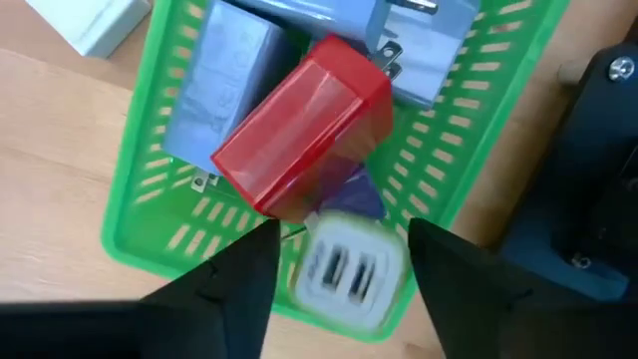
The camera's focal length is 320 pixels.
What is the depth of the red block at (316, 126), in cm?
9.0
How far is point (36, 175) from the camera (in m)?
0.167
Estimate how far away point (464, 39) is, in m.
0.125
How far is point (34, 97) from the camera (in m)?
0.156
